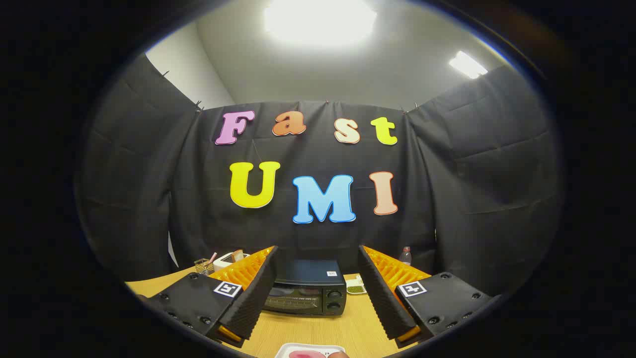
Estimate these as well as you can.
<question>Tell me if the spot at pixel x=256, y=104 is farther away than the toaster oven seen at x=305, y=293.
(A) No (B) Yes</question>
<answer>B</answer>
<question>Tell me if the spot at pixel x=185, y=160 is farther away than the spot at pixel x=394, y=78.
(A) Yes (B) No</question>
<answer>B</answer>
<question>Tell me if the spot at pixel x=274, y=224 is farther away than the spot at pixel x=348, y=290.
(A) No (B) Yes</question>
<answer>B</answer>
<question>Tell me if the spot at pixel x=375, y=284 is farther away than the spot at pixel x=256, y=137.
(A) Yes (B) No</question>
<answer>B</answer>
